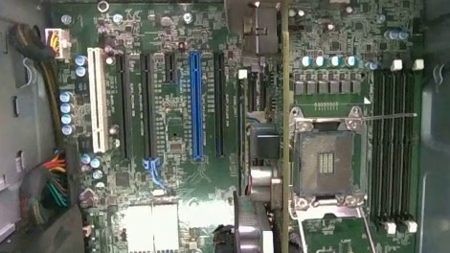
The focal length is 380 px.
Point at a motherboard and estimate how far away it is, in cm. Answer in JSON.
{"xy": [153, 92], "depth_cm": 32.3}
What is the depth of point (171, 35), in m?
0.320
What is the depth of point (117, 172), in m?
0.328
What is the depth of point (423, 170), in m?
0.349
